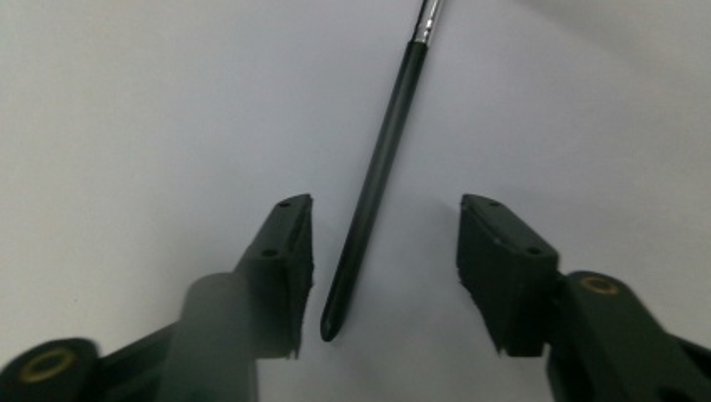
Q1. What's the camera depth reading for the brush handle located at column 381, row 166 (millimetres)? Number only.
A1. 119

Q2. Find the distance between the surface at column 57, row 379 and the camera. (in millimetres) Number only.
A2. 47

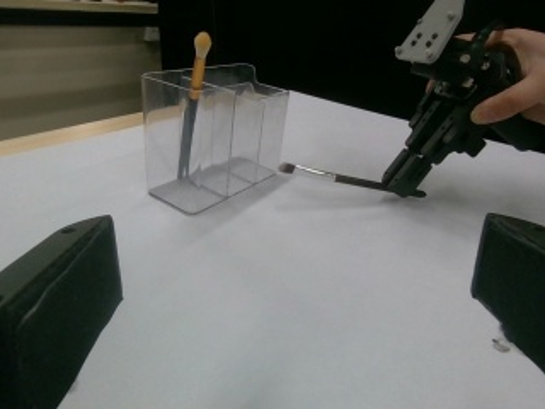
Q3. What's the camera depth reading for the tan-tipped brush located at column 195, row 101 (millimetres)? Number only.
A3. 253

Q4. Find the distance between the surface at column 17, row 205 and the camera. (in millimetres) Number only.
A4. 278

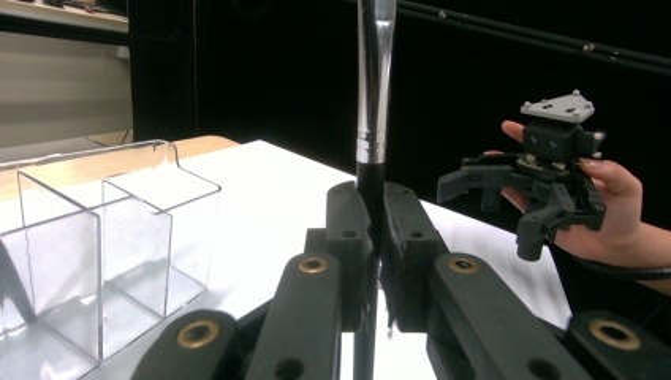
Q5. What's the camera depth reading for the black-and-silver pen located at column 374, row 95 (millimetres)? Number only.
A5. 88

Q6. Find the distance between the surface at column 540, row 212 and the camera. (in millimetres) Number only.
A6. 269

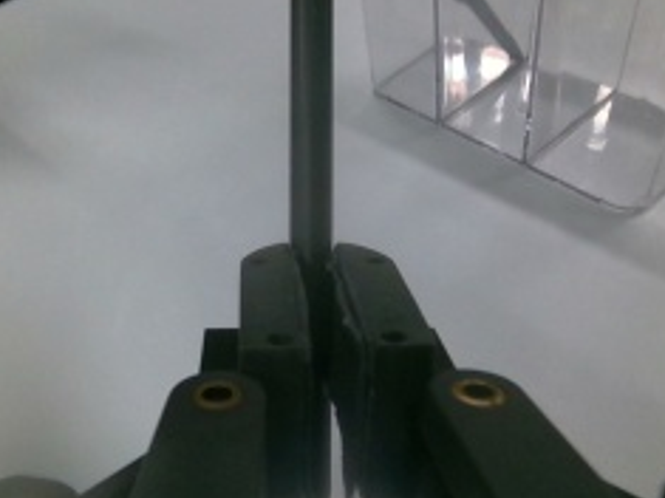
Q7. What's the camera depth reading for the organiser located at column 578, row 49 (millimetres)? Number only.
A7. 190

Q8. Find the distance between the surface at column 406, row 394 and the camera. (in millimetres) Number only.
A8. 75

